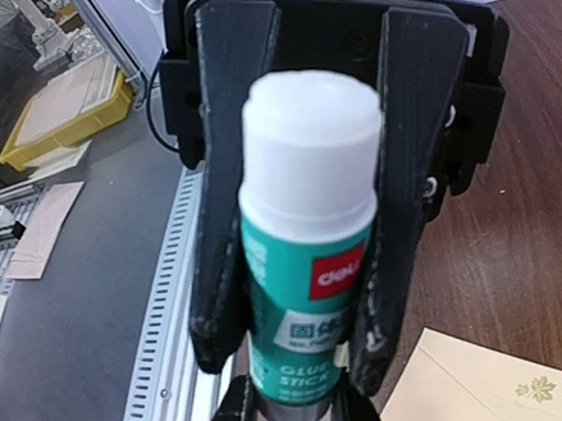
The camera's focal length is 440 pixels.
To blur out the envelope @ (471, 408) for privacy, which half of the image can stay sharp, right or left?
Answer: left
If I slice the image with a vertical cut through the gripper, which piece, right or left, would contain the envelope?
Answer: right
